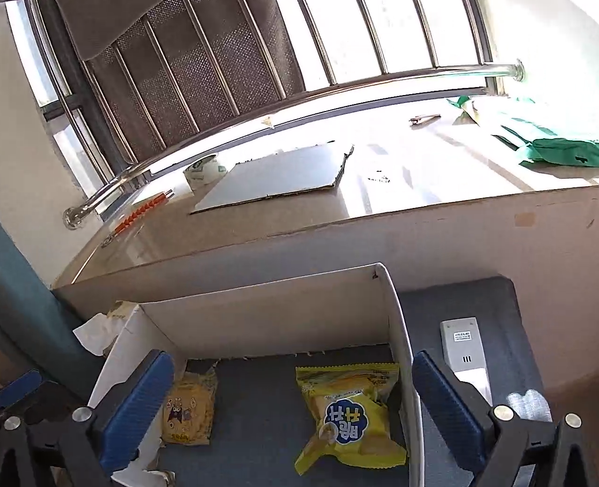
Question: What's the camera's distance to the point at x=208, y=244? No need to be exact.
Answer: 15 inches

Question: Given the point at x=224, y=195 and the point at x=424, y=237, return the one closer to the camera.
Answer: The point at x=424, y=237

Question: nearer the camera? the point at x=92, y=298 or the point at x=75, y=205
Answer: The point at x=92, y=298

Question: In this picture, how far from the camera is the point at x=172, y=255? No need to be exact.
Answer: 15 inches

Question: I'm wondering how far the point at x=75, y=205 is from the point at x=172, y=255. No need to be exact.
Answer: 22 inches

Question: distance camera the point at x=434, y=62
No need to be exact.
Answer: 21 inches

